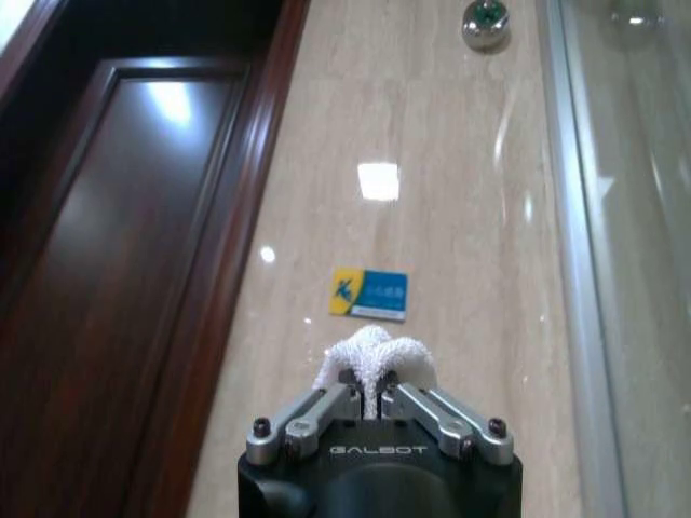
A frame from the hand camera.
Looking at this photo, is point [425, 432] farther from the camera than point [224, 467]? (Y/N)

N

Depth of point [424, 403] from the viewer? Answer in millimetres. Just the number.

151

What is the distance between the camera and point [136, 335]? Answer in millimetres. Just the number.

705

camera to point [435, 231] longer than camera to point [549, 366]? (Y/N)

Y

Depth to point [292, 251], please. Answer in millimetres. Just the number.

601

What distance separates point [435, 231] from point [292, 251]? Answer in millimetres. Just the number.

242

